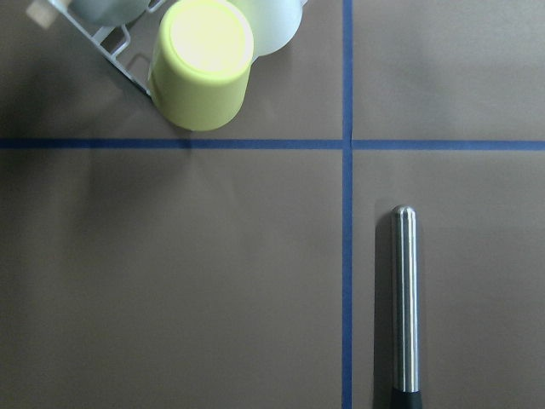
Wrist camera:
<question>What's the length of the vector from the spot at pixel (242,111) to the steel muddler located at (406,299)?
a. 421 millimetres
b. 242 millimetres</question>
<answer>b</answer>
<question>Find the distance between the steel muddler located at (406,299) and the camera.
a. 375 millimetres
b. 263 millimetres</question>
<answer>a</answer>
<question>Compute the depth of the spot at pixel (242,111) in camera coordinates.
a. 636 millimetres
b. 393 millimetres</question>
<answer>b</answer>
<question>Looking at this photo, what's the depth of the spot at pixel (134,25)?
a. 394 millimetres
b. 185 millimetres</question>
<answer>a</answer>
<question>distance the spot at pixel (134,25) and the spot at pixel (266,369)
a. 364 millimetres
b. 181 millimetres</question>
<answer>a</answer>
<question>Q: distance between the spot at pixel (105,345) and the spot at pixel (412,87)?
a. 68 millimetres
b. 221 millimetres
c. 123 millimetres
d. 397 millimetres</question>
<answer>d</answer>
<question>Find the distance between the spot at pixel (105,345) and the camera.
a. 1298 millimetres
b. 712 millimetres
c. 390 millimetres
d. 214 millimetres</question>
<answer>c</answer>
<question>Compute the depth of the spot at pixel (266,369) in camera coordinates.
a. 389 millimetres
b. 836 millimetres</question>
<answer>a</answer>
